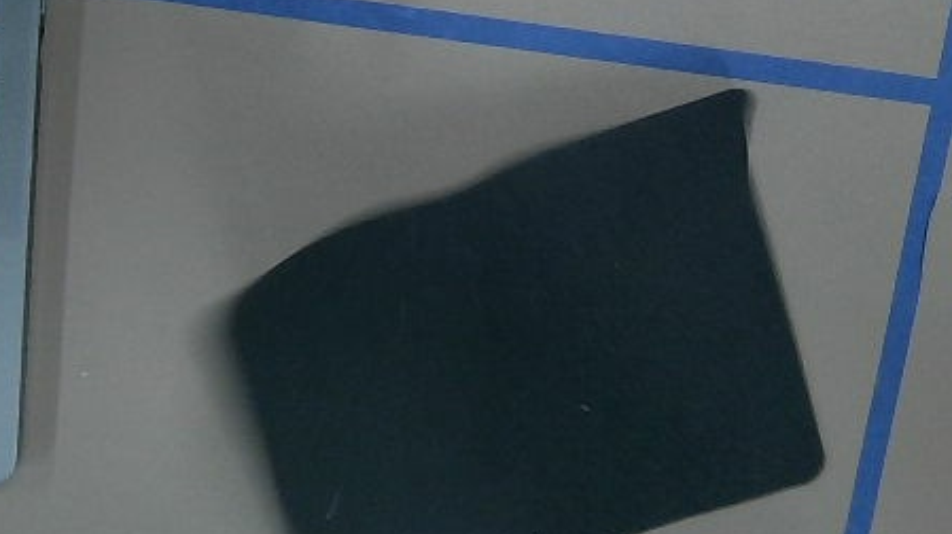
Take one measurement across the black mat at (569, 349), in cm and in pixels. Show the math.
Physical span ≈ 20.3 cm
Edge pixels: (262, 449), (777, 283)
Apparent span = √((777 - 262)² + (449 - 283)²) = 541 px
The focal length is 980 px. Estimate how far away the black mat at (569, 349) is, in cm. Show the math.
Depth = focal length · physical span / apparent span = 980 · 20.3 / 541 = 36.8 cm
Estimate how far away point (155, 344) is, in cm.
36.3
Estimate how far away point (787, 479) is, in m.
0.38
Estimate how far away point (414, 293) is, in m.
0.36
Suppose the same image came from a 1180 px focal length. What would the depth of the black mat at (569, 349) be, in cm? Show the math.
Depth = focal length · physical span / apparent span = 1180 · 20.3 / 541 = 44.3 cm
